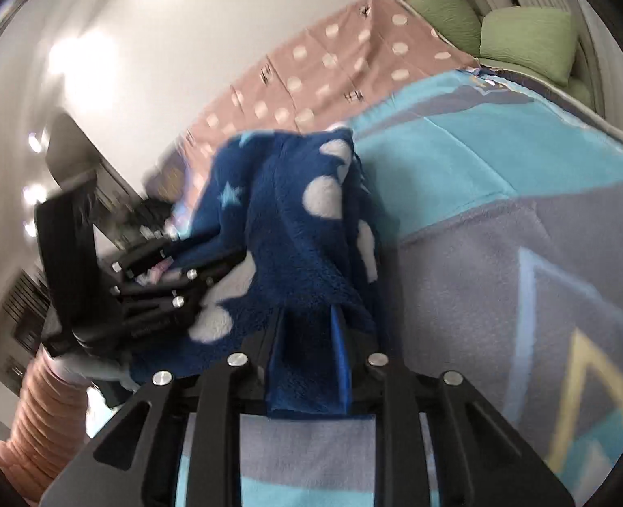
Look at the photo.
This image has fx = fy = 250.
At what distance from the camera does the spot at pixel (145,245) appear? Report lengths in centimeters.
20.7 cm
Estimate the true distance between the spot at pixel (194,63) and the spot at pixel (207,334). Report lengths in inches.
63.3 in
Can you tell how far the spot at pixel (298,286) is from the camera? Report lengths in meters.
0.126 m
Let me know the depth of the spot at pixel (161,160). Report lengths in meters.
1.390 m
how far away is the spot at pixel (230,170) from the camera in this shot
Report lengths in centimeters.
22.4 cm
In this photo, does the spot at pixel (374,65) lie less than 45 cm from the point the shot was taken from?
No
